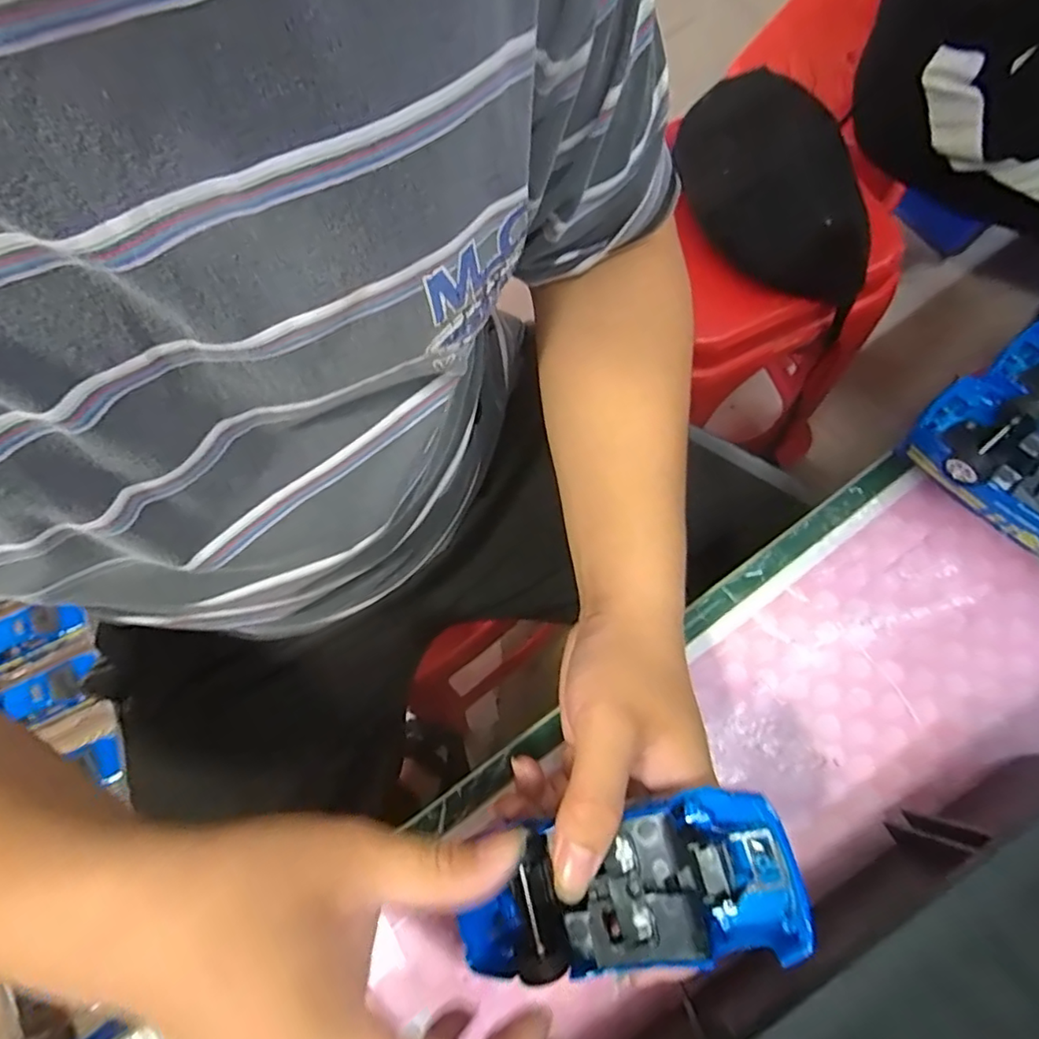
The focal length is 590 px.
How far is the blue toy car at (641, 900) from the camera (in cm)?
23.0
